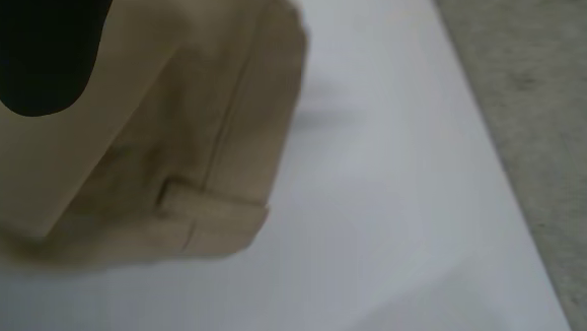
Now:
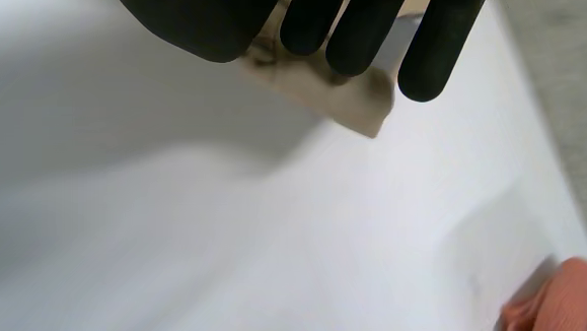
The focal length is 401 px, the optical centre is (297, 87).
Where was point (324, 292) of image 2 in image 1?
out of view
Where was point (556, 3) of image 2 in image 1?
[521, 67]
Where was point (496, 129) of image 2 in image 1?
[443, 200]
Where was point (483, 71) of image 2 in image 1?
[433, 134]
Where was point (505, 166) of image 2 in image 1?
[452, 243]
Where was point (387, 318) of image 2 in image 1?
out of view
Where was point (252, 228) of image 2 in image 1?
[26, 306]
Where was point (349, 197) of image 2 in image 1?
[197, 271]
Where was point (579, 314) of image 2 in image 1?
out of view
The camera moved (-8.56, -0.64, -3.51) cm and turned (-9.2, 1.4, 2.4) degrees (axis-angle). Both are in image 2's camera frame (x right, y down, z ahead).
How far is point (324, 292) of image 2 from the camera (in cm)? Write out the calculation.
Same point in image 1: out of view, so can't triangulate
Estimated depth ≈ 21.9 cm
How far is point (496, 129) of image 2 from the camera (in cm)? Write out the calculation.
Same point in image 1: (443, 200)
Lens distortion: small
Corrected for the turn = (443, 200) rotated by (9.2, -1.4, -2.4) degrees = (431, 127)
Parallax in x = 431 − 496 = -65 px
Pixels from centre = 431 − 297 = 134 px
Depth = (focal length × move right − pixels from centre × move ahead) ÷ parallax = (401 × (-8.56) − 134 × (-3.51)) ÷ (-65) = (-3432.56 − (-470.34)) ÷ (-65) = -2962.22 ÷ (-65) = 45.6 cm
